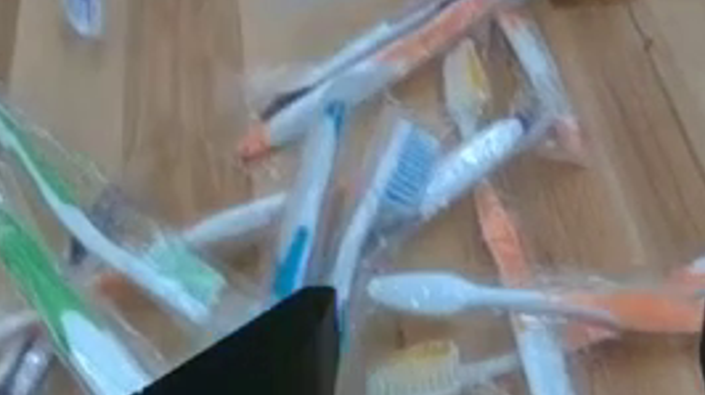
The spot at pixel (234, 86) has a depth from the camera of 34 cm.
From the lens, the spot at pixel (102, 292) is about 27 cm away.
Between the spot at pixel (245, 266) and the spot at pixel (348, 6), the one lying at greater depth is the spot at pixel (348, 6).
